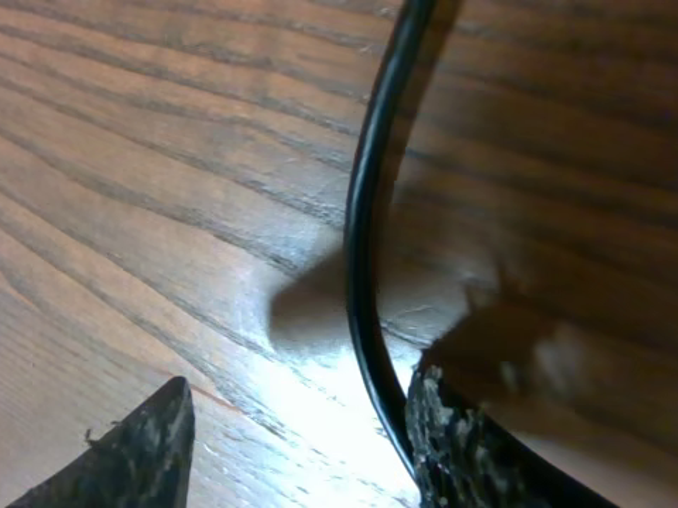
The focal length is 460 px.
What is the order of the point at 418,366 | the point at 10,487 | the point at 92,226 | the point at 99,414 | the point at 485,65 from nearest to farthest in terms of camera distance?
the point at 485,65, the point at 418,366, the point at 92,226, the point at 99,414, the point at 10,487

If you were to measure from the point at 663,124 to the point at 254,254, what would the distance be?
2.80 inches

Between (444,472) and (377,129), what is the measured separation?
60 millimetres

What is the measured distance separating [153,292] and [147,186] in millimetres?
28

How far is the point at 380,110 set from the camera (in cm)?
7.6

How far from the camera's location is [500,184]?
0.243ft

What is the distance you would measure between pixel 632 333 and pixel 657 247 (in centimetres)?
1.4

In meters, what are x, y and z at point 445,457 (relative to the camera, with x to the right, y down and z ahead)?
(0.018, 0.036, 0.082)

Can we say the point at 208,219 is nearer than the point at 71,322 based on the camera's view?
Yes

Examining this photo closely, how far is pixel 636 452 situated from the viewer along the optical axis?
8.1 cm

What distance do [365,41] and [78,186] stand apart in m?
0.081

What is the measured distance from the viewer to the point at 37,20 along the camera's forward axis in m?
0.097

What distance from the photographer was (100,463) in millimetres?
61

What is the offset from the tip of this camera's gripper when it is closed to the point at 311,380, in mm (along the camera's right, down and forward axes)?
(2, -6, 8)

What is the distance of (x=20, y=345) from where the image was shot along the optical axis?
0.148 metres

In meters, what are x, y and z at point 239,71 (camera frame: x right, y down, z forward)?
(-0.019, -0.034, 0.084)

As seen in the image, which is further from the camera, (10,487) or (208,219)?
(10,487)

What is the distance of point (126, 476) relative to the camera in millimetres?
64

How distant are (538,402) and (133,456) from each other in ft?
0.226

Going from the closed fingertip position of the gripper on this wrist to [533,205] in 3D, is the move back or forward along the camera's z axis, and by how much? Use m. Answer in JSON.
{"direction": "back", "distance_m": 0.021}

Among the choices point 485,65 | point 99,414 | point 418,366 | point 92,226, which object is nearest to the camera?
point 485,65

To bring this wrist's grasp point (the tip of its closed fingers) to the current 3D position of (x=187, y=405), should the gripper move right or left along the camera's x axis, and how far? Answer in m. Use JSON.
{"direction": "left", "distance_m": 0.023}

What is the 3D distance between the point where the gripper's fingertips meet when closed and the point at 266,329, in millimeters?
21

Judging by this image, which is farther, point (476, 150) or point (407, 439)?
point (407, 439)

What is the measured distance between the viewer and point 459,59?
70 mm

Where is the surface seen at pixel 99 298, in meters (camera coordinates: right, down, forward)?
(-0.067, 0.012, 0.122)

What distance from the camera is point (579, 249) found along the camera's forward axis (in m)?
0.073
